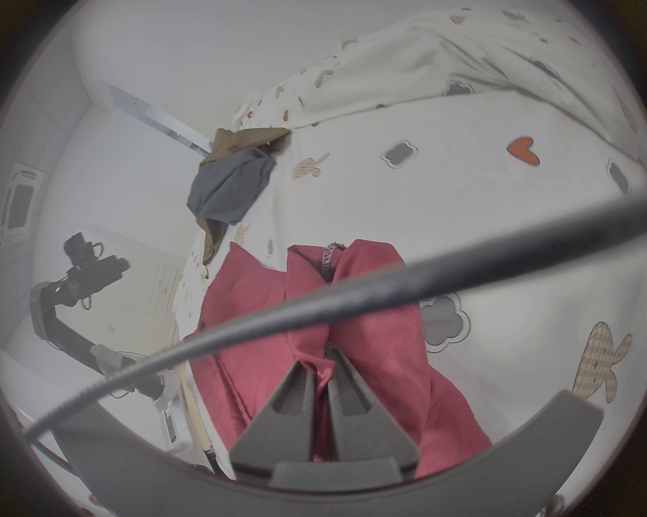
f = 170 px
Q: Could you estimate how far the spot at pixel column 186, row 221 is from the camera? In centimetres, please. A rough figure will do.
A: Around 223 cm
Q: Could you estimate how far the spot at pixel column 214, row 281 is from the camera? In centimetres, please. A rough figure will do.
A: Around 43 cm
Q: Could you estimate how far the spot at pixel column 162, row 245 is from the camera? In centimetres, please. A rough figure will do.
A: Around 203 cm
